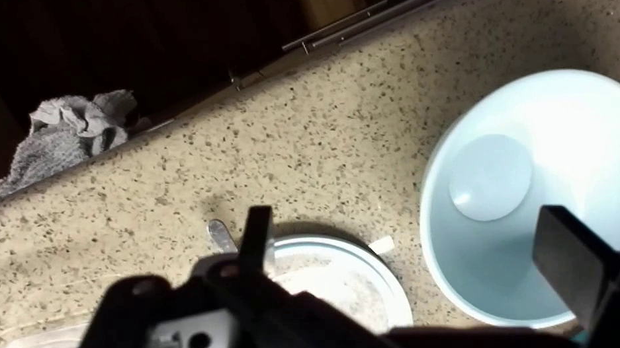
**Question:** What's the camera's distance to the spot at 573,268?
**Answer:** 13.7 cm

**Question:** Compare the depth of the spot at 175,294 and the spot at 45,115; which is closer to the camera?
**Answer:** the spot at 175,294

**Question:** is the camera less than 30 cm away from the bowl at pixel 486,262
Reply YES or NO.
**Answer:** NO

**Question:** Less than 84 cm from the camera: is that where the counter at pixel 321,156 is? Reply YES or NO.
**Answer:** YES

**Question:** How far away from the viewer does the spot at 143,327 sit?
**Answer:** 9.5 cm

